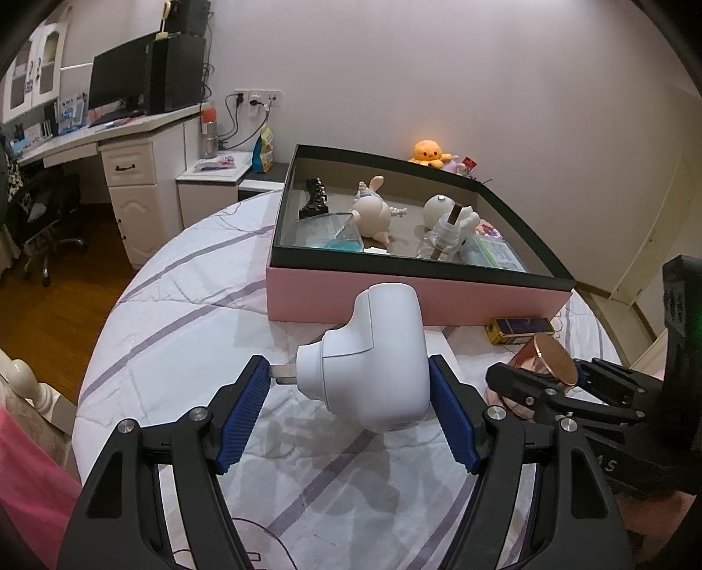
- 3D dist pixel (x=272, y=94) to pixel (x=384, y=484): 144.7 centimetres.
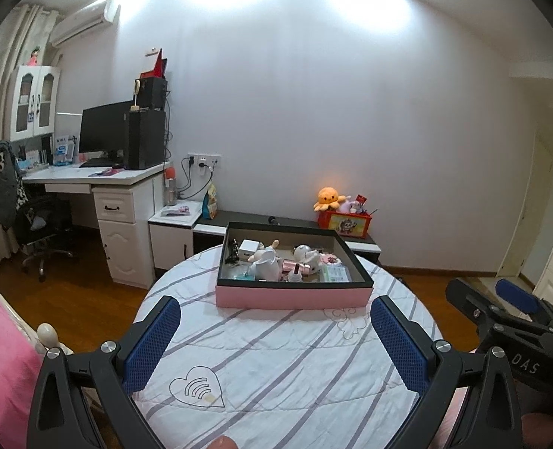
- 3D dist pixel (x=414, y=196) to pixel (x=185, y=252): 175.4 centimetres.
